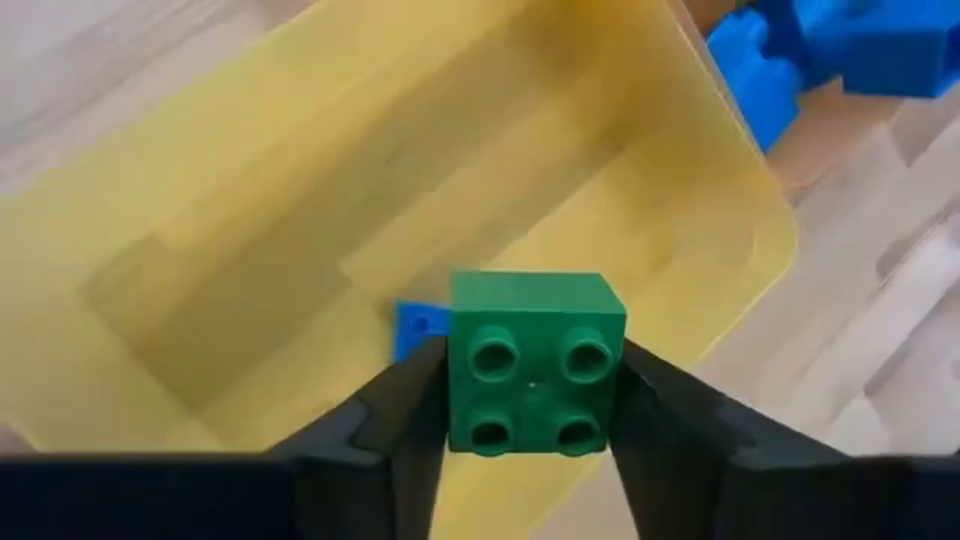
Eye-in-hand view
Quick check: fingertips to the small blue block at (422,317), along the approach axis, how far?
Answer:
around 3.5 inches
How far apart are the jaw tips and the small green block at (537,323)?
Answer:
around 1.0 inches
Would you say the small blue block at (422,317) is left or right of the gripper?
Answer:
left
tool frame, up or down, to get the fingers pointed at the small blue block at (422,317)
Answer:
down
